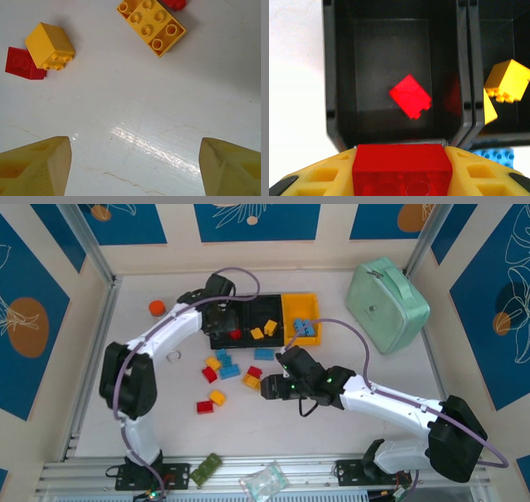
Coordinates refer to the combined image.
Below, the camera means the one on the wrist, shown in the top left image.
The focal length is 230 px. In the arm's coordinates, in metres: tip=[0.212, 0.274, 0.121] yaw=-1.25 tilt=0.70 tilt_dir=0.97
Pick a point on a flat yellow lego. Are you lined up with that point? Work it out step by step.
Flat yellow lego: at (151, 27)
Spot straight below the gripper: (192, 115)
Error right in the picture ≈ -0.029 m
Error up in the picture ≈ 0.075 m
Picture right, in the arm's axes = (cos(yaw), sin(yaw)) = (cos(-1.25), sin(-1.25)) = (0.315, -0.949)
Picture up, in the arm's axes = (-sin(yaw), cos(yaw)) = (0.949, 0.315)
Move = error right × picture right + error up × picture up = -0.029 × (0.315, -0.949) + 0.075 × (0.949, 0.315) = (0.062, 0.051) m
Target = tip + move = (0.212, 0.274) + (0.062, 0.051) = (0.274, 0.325) m
Length of the move = √(0.062² + 0.051²) = 0.080 m
Lined up (within 0.02 m)? 0.080 ≥ 0.02, so no
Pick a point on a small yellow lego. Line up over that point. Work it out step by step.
Small yellow lego: at (50, 46)
Spot straight below the gripper: (192, 115)
Error right in the picture ≈ -0.134 m
Error up in the picture ≈ 0.064 m
Picture right, in the arm's axes = (cos(yaw), sin(yaw)) = (cos(-1.25), sin(-1.25)) = (0.315, -0.949)
Picture up, in the arm's axes = (-sin(yaw), cos(yaw)) = (0.949, 0.315)
Move = error right × picture right + error up × picture up = -0.134 × (0.315, -0.949) + 0.064 × (0.949, 0.315) = (0.019, 0.147) m
Target = tip + move = (0.212, 0.274) + (0.019, 0.147) = (0.231, 0.421) m
Length of the move = √(0.019² + 0.147²) = 0.148 m
Lined up before the move (within 0.02 m)? 0.148 ≥ 0.02, so no
